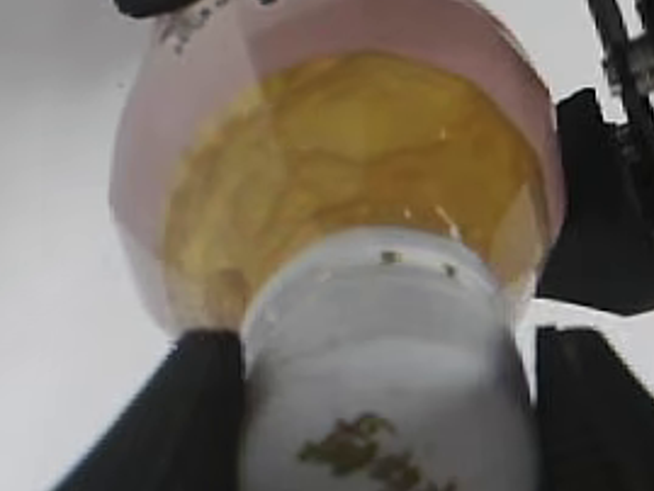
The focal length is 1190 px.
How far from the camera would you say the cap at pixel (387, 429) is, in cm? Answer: 10.7 cm.
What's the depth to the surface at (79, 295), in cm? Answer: 34.4 cm.
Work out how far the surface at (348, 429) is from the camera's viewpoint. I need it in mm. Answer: 107 mm.
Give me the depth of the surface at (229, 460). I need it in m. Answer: 0.111 m.
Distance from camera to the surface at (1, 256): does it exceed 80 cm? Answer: No.
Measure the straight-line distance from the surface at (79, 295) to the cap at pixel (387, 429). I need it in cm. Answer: 24.9 cm.
